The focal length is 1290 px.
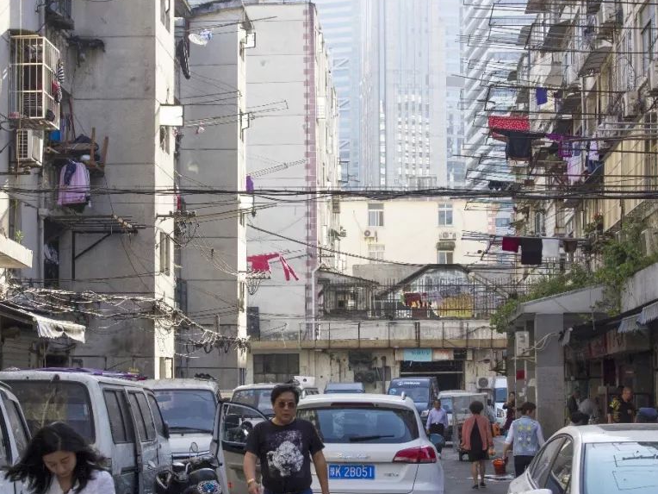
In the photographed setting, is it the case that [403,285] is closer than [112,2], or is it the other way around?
[112,2]

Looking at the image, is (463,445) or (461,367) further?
(461,367)

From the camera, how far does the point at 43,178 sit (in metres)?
31.8

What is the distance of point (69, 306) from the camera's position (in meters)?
32.5

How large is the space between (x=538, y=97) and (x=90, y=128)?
53.4 feet

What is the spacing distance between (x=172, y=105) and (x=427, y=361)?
35.6 meters

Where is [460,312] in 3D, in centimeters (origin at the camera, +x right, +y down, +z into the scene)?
(768, 383, 7551)

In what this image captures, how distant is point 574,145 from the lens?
38.5 meters

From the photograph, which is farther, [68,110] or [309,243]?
[309,243]

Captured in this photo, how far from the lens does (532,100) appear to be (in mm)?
56347

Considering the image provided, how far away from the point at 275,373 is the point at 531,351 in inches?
1262

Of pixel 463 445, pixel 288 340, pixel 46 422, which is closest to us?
pixel 46 422

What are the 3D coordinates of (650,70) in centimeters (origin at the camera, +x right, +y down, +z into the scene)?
(684, -376, 2757)

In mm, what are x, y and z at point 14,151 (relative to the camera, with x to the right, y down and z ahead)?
(-6401, -1944, 25981)

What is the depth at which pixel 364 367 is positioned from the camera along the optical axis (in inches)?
2745

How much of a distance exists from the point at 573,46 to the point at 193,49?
54.4 feet

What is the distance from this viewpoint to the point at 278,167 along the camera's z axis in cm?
7649

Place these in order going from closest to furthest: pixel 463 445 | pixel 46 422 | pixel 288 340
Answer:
pixel 46 422 < pixel 463 445 < pixel 288 340

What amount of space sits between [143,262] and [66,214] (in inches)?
164

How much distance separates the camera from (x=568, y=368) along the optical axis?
46.1 m

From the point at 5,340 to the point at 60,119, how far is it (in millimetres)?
8452

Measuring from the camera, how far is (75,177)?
33.2 m

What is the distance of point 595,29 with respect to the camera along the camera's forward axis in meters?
36.7
